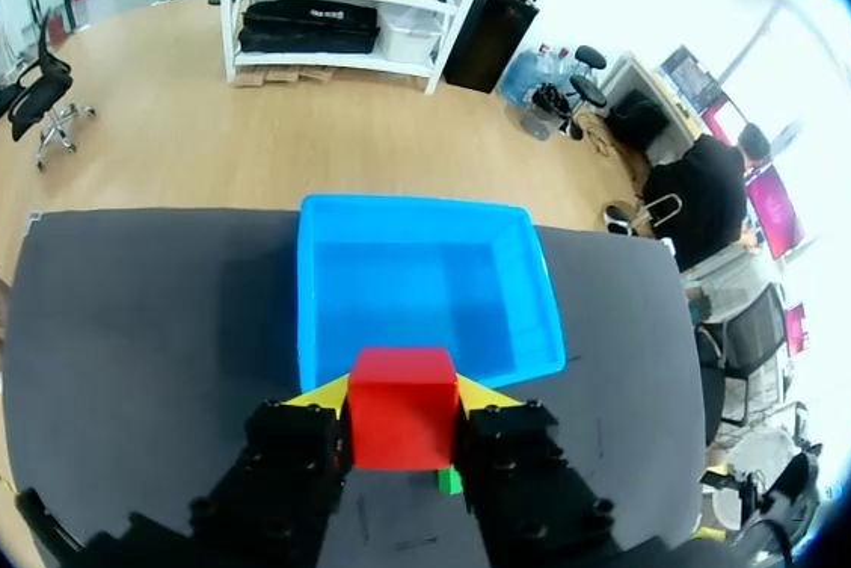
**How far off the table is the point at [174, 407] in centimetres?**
Its height is 0.0 cm.

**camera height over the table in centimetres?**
It's 29.3 cm up.

